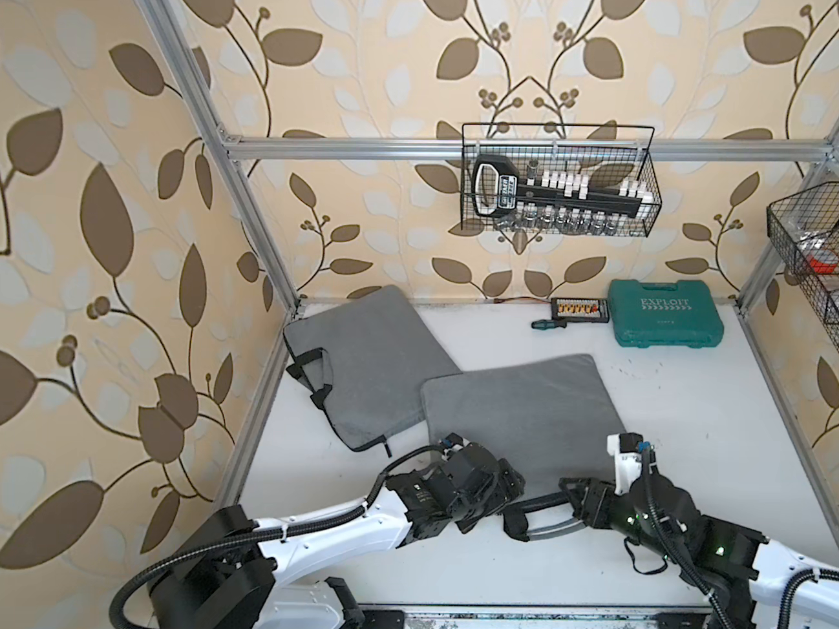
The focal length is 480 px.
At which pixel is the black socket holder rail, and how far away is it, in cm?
(498, 186), 85.8 cm
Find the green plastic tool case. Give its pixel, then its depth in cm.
(644, 313), 114.2 cm
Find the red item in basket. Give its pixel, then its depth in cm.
(823, 261), 82.5 cm
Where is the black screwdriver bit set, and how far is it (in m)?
(591, 310), 1.190 m
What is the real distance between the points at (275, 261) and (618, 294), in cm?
84.9
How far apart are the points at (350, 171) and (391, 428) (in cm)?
54.2
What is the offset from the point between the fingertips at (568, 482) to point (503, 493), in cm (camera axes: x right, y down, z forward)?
-10.8, 0.7, -4.2
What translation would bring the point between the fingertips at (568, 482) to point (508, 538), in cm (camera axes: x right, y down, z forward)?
-9.6, 12.1, 6.8
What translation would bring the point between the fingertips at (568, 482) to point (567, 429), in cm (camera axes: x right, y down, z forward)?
2.7, -5.9, 16.9
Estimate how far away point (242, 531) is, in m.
0.453
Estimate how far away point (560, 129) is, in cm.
92.5
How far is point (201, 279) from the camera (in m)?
0.918
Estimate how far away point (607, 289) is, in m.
1.227
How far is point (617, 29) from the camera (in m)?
0.793
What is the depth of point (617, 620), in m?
0.782
